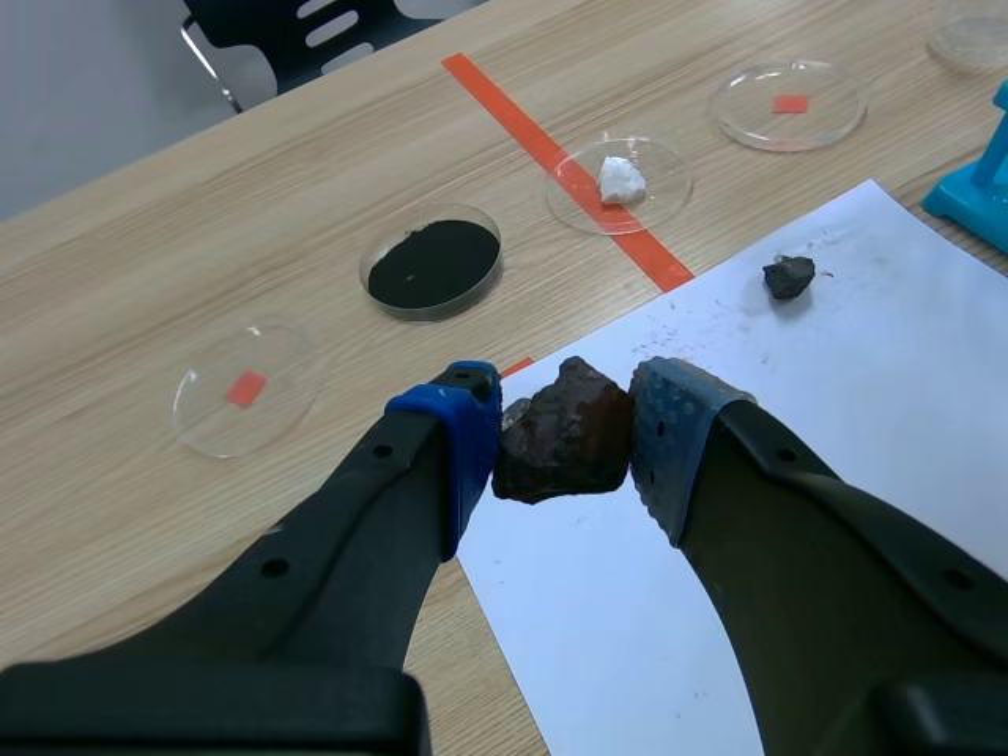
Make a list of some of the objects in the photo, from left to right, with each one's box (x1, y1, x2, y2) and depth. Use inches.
petri dish: [173, 323, 321, 458], 14.0 in
petri dish: [359, 203, 502, 321], 15.0 in
black powder: [369, 220, 501, 309], 15.0 in
white paper sheet: [460, 183, 1008, 756], 11.3 in
petri dish: [547, 137, 693, 236], 15.6 in
white rock: [598, 156, 647, 205], 14.8 in
petri dish: [712, 60, 866, 151], 15.8 in
small black rock: [764, 255, 816, 301], 12.1 in

